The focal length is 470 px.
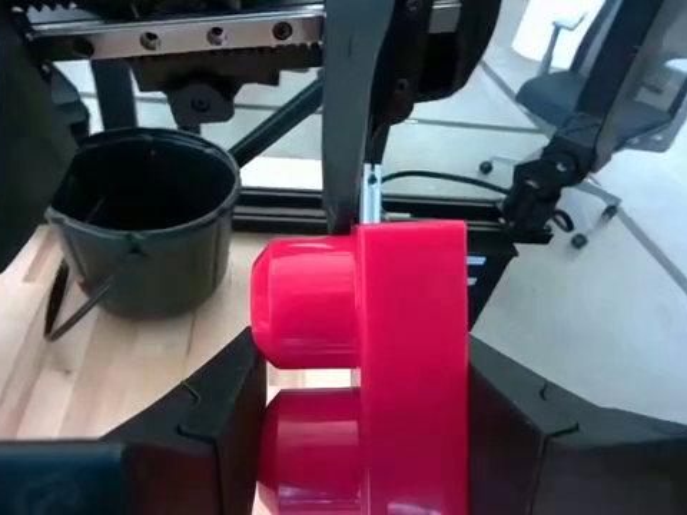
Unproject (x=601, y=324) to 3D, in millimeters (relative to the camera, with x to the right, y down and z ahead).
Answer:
(1001, 260, 1877)

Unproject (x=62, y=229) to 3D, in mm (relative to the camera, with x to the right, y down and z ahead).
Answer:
(-223, -22, 349)

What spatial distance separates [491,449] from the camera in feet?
0.251

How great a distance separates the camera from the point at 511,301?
74.24 inches

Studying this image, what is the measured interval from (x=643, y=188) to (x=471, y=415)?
320.1 cm

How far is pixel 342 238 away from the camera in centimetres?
9.3

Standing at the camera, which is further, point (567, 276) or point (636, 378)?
point (567, 276)

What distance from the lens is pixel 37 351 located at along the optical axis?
0.399 metres

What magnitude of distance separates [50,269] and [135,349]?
0.489 feet

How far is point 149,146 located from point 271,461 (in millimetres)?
448

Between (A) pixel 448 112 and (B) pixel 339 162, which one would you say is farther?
(A) pixel 448 112

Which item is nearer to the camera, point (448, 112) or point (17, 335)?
point (17, 335)

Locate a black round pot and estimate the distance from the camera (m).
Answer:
(143,215), 0.487 m

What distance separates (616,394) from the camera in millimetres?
1629

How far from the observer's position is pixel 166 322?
450 mm

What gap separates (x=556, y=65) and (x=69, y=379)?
267.3 centimetres

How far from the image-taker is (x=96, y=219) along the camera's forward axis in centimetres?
44.5

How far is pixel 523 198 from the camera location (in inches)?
24.08
